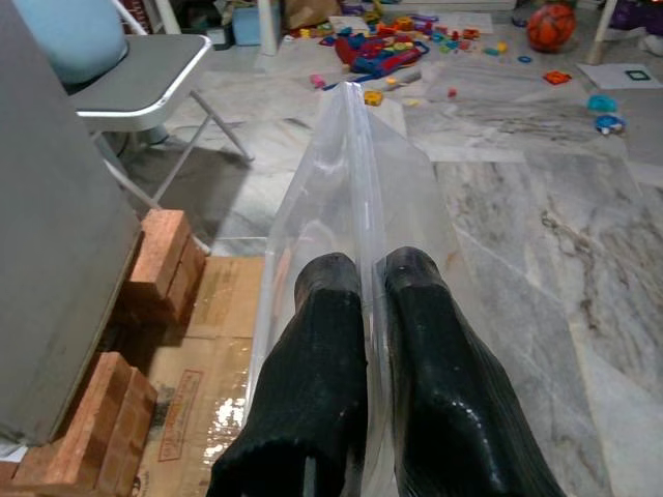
### i need the depth for point <80, 348>
Options: 15.5 inches | 77.0 inches | 45.1 inches | 26.5 inches
26.5 inches

### Taking point <114, 94> as the closer one, how much farther is point <596, 282>?
Options: 25.8 inches | 2.5 inches | 5.5 inches | 11.9 inches
5.5 inches

### Depth-wise, point <201, 397> or point <356, 69>: which comes first?
Options: point <356, 69> | point <201, 397>
point <201, 397>

### Is point <568, 359> in excess of 50 inches from the lens?
Options: Yes | No
No

### Please estimate how far point <356, 69> lies from point <67, 35>.
Options: 20.1 inches | 41.6 inches
41.6 inches

### Estimate the camera's range to point <67, 35>.
Options: 47.1 inches | 33.2 inches
33.2 inches

